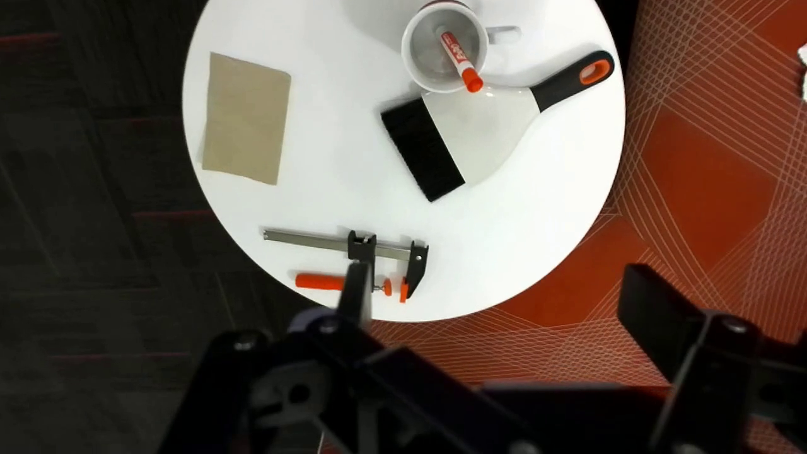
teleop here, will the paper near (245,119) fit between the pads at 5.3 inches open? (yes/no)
Yes
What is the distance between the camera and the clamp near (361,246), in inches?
Close to 27.4 inches.
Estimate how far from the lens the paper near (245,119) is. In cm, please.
62.3 centimeters from the camera.
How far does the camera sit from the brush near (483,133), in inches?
Close to 23.8 inches.
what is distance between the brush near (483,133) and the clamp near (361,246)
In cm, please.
About 24.4 centimeters, straight-line.
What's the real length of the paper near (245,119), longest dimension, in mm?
That's around 156 millimeters.
